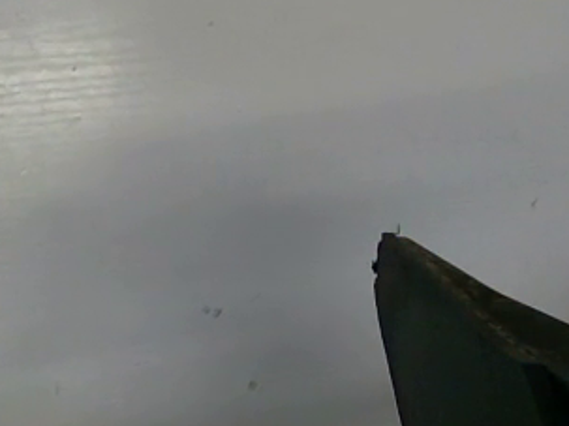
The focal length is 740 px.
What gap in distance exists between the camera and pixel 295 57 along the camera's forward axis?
1.106 ft

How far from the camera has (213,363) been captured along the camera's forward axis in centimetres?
34.5

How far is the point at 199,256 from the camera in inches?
13.28

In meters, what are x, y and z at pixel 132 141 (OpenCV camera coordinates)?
(-0.068, -0.032, 0.324)

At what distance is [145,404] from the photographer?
34.0 centimetres

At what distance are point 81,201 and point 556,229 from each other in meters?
0.229

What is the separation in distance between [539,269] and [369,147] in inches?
4.18

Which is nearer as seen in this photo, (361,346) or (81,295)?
(81,295)

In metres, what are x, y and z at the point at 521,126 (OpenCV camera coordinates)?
(0.113, -0.042, 0.367)

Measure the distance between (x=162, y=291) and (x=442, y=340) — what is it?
0.782ft

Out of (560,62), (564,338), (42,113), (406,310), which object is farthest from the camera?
(560,62)

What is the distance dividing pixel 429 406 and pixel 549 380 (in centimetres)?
4.1

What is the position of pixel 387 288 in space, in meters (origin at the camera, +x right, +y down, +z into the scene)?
(0.019, 0.014, 0.141)

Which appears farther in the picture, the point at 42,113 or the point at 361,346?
the point at 361,346

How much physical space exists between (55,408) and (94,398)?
1.8 cm

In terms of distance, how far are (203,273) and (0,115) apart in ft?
0.377

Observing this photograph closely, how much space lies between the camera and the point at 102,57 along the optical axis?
0.317 metres

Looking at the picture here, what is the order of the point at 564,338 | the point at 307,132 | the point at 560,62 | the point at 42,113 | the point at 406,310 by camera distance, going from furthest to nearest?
the point at 560,62 > the point at 307,132 > the point at 42,113 > the point at 406,310 > the point at 564,338

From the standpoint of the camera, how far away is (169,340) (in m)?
0.339

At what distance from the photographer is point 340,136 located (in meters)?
0.346

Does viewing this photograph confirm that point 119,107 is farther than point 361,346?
No

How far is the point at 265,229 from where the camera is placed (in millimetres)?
343

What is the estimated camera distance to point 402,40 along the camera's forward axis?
0.348 meters
